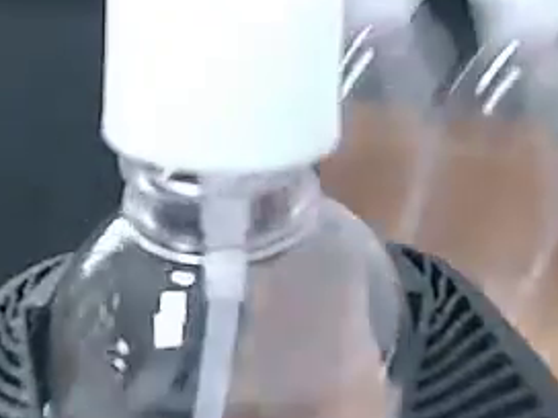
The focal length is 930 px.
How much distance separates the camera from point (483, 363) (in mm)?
103

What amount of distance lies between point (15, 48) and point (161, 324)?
39.4 cm

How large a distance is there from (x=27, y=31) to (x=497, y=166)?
26.9 cm

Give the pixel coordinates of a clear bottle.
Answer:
(224, 326)

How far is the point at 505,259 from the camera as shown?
33.4cm

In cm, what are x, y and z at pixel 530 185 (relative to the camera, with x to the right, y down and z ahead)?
(8.8, -0.8, 32.8)

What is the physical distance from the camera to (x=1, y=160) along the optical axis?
0.389 meters

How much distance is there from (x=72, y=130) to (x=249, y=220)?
32.3cm

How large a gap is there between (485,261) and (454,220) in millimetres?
18

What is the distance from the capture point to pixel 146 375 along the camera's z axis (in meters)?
0.103

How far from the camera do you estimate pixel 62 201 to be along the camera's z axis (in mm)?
366

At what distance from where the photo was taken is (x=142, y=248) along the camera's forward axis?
10.5cm

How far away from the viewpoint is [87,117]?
418 mm

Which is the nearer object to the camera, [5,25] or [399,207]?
[399,207]

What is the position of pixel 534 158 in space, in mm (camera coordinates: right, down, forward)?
(89, -18, 325)

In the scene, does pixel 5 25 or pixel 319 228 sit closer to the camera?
pixel 319 228

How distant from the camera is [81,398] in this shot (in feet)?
0.349
